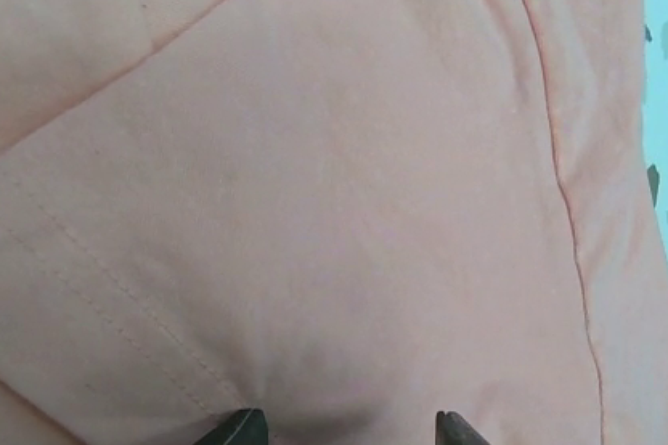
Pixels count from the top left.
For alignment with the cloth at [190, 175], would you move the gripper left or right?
left

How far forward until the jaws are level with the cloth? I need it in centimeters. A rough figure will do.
roughly 3 cm

